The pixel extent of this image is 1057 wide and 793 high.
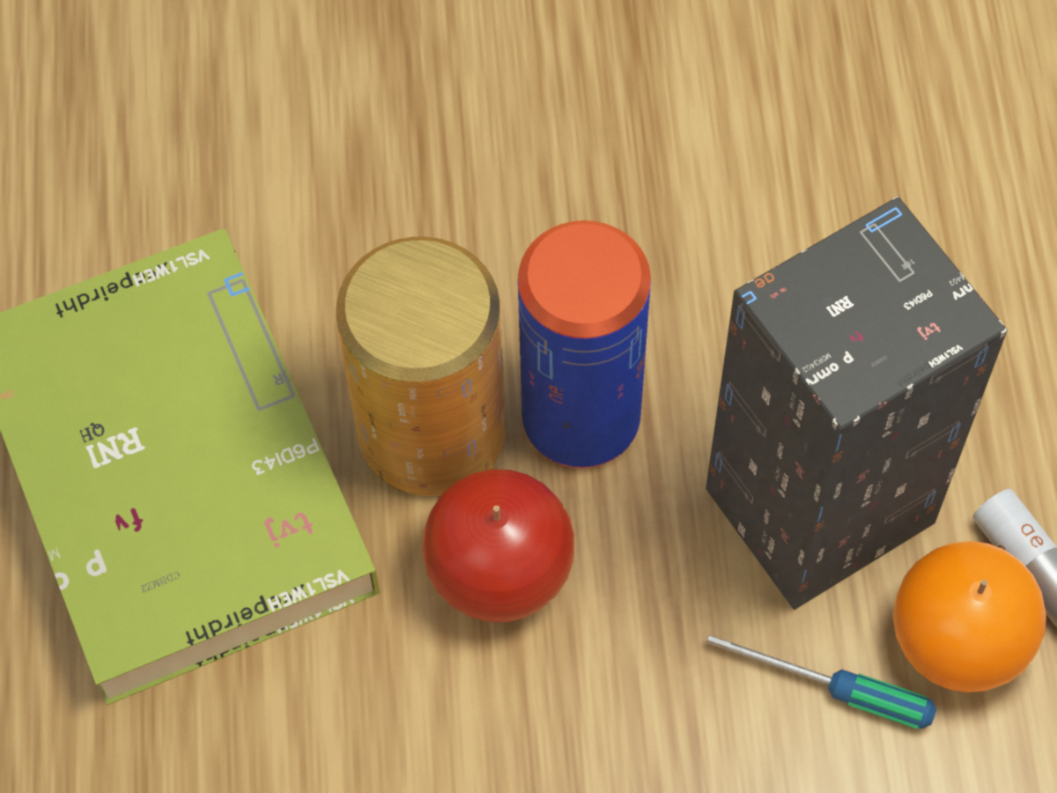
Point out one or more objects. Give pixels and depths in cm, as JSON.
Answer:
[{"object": "screwdriver", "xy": [854, 689], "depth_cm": 98.1}, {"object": "book", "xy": [173, 467], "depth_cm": 101.3}]

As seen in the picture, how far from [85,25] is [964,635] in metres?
0.520

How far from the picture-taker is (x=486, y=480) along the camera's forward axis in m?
0.979

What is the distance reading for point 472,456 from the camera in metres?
1.008

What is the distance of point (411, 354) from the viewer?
92.9 cm

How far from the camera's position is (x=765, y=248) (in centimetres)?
108.8

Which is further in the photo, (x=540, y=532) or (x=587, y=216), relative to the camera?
(x=587, y=216)

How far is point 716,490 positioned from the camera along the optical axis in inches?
40.19

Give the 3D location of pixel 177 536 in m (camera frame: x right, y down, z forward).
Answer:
(-0.149, 0.059, 0.999)

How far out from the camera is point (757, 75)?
3.706 feet

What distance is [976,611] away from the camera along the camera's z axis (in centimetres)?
94.9

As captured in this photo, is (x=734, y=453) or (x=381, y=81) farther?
(x=381, y=81)

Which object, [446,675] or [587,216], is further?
[587,216]

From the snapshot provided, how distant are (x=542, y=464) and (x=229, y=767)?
19.1 cm

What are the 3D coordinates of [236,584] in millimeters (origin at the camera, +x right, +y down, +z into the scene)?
(-123, 79, 989)

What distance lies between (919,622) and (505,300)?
24.8cm

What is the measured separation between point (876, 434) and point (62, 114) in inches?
18.02

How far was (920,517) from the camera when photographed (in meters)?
1.005
